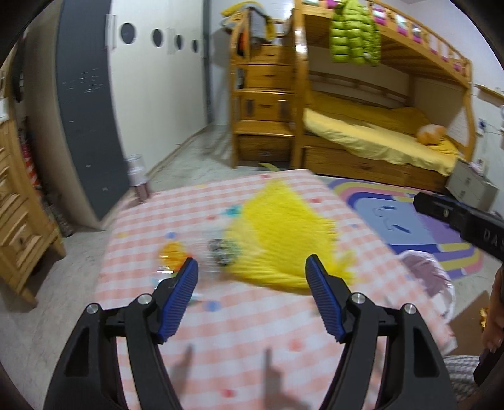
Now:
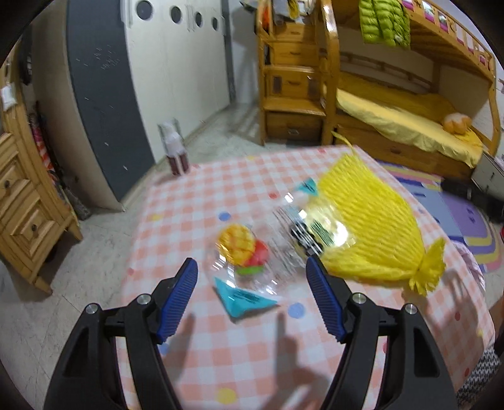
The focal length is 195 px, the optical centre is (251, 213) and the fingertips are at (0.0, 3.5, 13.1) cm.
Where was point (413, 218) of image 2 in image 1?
[334, 233]
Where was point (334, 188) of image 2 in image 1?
[254, 211]
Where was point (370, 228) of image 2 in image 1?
[277, 242]
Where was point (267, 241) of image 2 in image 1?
[195, 254]
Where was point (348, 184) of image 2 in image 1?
[268, 206]
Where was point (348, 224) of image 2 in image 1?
[258, 239]
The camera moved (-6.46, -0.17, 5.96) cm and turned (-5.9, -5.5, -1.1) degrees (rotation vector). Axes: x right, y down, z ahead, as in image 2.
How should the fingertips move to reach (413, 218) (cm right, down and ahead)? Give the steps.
Match in image 1: (334, 233)
Lens distortion: too large to triangulate
Depth by eye ≈ 15.6 cm
Right of the camera ≈ 17.5 cm
Down from the camera ≈ 0.5 cm
From the fingertips = (right, down, depth) − fingertips = (17.5, 0.5, 15.6) − (0.0, 3.5, 13.1) = (17.5, -3.0, 2.5) cm
Is that point where the fingertips would close? no
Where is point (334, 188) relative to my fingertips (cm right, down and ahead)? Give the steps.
Match in image 1: (254, 211)
Lens distortion: too large to triangulate
Depth by eye ≈ 20.2 cm
Right of the camera ≈ 9.3 cm
Down from the camera ≈ -2.7 cm
From the fingertips = (right, down, depth) − fingertips = (9.3, -2.7, 20.2) − (0.0, 3.5, 13.1) = (9.3, -6.2, 7.1) cm
Is that point where the fingertips would close? no
